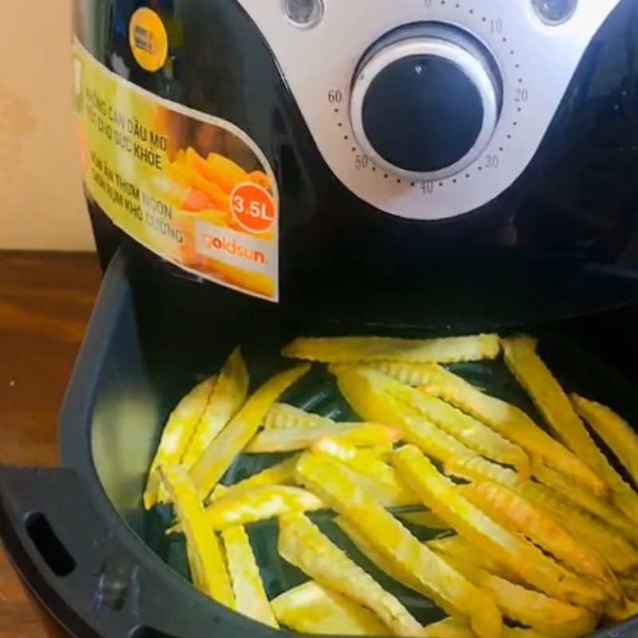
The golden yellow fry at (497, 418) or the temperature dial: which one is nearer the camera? the temperature dial
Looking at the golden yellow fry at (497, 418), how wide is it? 1.1 centimetres
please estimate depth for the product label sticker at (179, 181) 57.9 centimetres
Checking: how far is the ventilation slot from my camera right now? 52.4 centimetres
